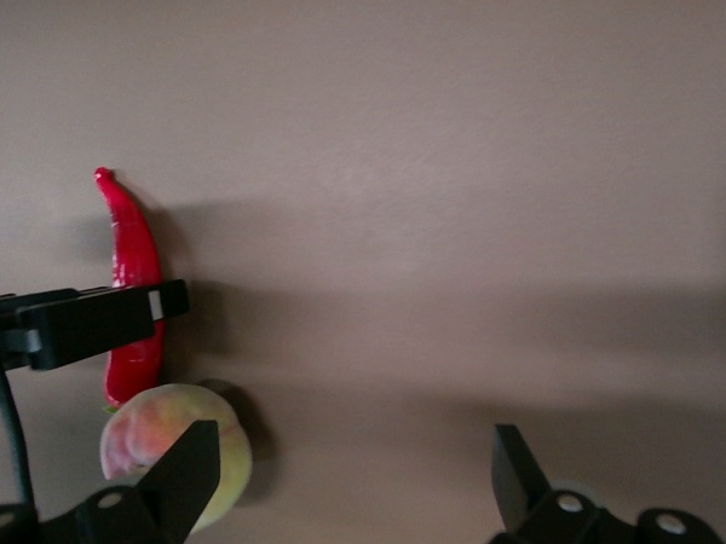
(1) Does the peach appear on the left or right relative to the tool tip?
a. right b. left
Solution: b
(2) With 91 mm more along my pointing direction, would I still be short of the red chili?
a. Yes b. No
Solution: a
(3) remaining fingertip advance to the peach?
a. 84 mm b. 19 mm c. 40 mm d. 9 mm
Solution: a
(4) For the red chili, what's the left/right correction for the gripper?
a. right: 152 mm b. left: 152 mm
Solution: b
